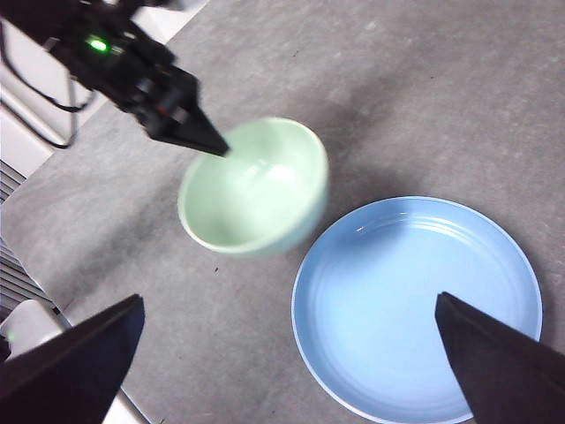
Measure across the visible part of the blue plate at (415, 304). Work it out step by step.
Actual size ≈ 19.8 cm
Edge pixels: (333, 398), (489, 219)
Size in pixels = √((489 − 333)² + (398 − 219)²) = 237 px
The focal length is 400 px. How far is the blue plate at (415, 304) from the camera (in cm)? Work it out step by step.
Distance from the camera = focal length × actual size / size in pixels = 400 × 19.8 / 237 = 33.4 cm
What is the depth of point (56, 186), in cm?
67.8
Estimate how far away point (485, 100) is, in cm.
45.0
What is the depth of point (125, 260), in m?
0.519
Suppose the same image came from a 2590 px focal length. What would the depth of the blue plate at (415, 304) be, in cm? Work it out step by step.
Distance from the camera = focal length × actual size / size in pixels = 2590 × 19.8 / 237 = 216.4 cm
